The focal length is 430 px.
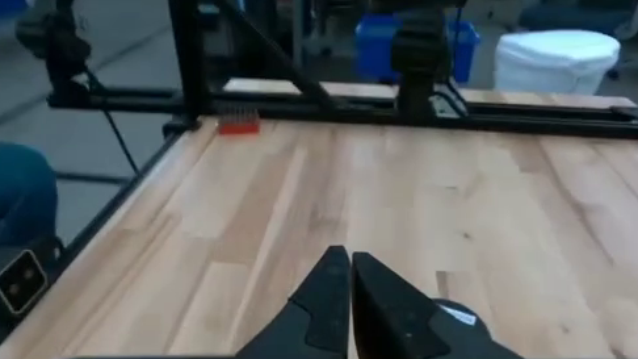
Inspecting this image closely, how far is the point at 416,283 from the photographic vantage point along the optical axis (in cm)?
40.1

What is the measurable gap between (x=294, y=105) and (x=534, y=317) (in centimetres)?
48.4

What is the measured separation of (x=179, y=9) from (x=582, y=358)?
2.122 feet

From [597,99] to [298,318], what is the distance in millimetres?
895

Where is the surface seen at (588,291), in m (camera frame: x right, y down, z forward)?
(0.252, 0.105, 0.394)

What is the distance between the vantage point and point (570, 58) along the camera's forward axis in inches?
61.29

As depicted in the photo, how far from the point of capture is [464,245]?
0.448m

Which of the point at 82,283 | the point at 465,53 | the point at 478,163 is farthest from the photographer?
the point at 465,53

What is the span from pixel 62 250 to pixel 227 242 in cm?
16.8

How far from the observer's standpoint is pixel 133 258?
0.426 m

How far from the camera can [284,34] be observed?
9.212 ft

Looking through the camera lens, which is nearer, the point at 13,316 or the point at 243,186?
the point at 13,316

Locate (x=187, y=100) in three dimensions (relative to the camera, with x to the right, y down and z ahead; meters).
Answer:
(-0.222, -0.131, 0.709)

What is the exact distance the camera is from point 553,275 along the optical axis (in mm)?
410

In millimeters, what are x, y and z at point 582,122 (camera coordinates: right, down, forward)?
(406, -87, 661)

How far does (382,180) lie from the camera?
0.551m

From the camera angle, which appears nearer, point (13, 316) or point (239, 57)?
point (13, 316)

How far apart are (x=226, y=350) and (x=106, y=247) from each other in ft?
0.631

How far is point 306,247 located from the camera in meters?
0.442

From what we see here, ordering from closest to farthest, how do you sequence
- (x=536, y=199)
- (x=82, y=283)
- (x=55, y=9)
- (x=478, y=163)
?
(x=82, y=283) < (x=536, y=199) < (x=478, y=163) < (x=55, y=9)

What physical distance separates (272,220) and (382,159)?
19.8cm

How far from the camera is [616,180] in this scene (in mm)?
554
